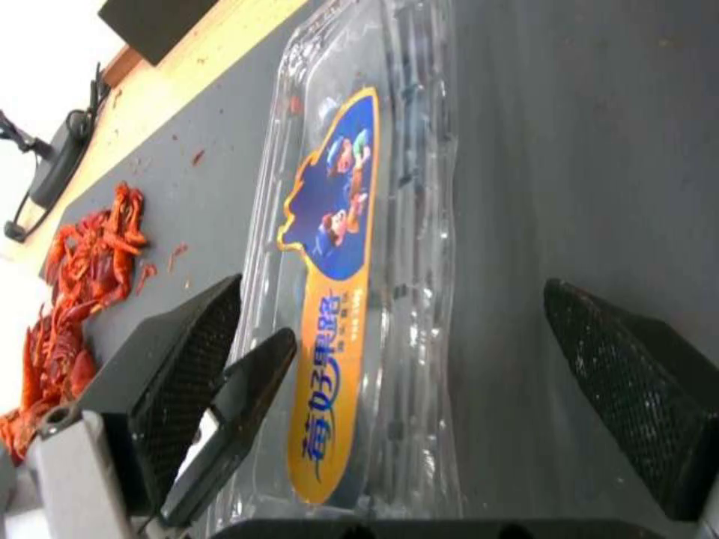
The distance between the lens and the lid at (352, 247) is 15.0 cm.
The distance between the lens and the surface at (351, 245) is 15.1 cm.
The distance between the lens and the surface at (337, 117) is 18.8 cm.
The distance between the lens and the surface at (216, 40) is 42.0 cm.
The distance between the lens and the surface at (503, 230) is 14.7 cm.
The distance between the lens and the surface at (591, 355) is 9.6 cm.
